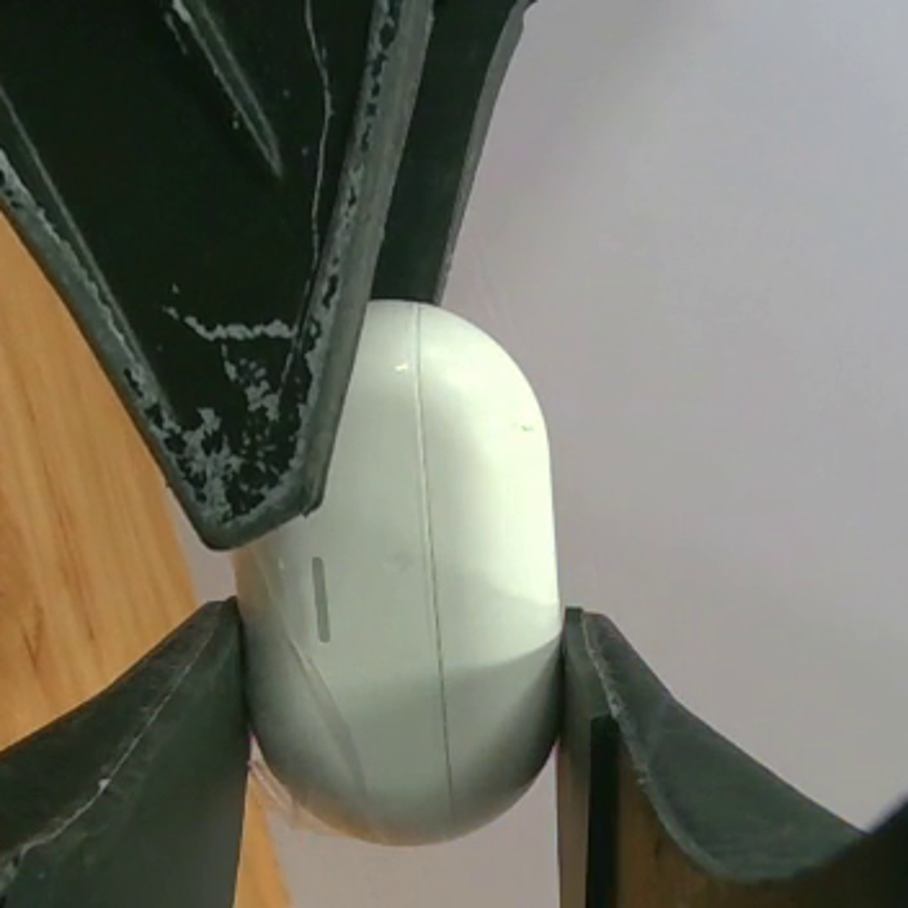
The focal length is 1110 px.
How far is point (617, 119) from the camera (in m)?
0.57
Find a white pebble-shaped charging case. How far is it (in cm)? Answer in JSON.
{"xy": [401, 612], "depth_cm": 12.5}
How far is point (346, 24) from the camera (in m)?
0.10
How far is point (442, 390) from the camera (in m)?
0.12
